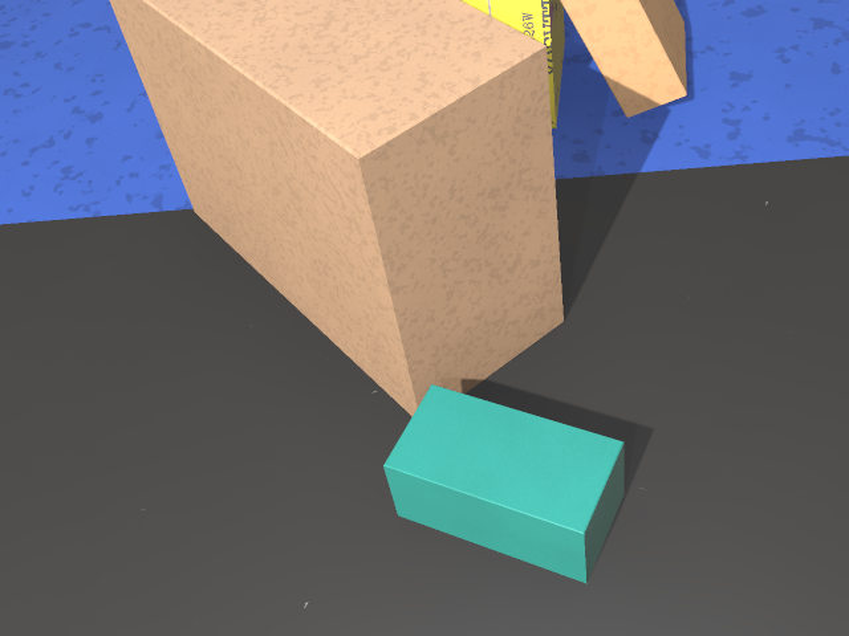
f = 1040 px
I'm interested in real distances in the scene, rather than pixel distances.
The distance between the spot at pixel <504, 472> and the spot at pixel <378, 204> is 85 mm.
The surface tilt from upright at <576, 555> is 0°.
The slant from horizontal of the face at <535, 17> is 90°.
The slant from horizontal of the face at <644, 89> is 90°.
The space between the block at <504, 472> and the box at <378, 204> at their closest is 8 mm.
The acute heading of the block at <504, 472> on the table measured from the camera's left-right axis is 26°.
